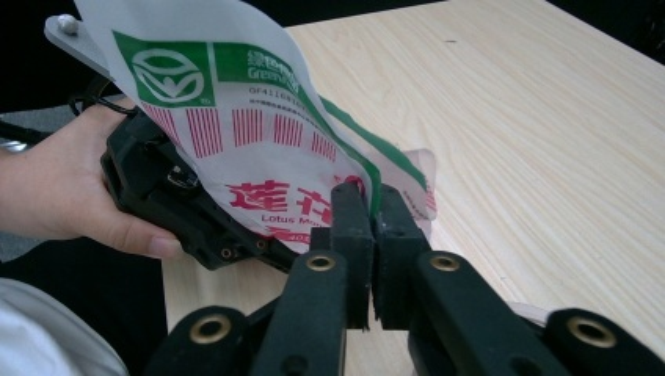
How far off is pixel column 38, row 182 from pixel column 93, row 188? Use millimetres. Reply in plain English.
The real-world distance between pixel column 93, row 188 and pixel column 38, row 182 is approximately 30 mm.
How far do you reckon pixel column 593, row 90 is from pixel column 618, row 30? Use millimetres. Reply in plain English.
Taking depth into account, pixel column 593, row 90 and pixel column 618, row 30 are 1237 mm apart.
Nearer to camera: pixel column 623, row 284, or pixel column 93, row 188? Reply in plain English.
Of pixel column 623, row 284 and pixel column 93, row 188, the camera is closer to pixel column 93, row 188.
Check whether the distance from the camera to pixel column 593, row 90 is below 200 mm. Reply YES or NO.
NO
Under 200 mm from the camera, pixel column 152, row 63? Reply YES or NO.
YES
I want to know how far pixel column 38, row 182 is from the camera. Use millimetres. Reply in plain English.
In this image, the depth of pixel column 38, row 182 is roughly 181 mm.
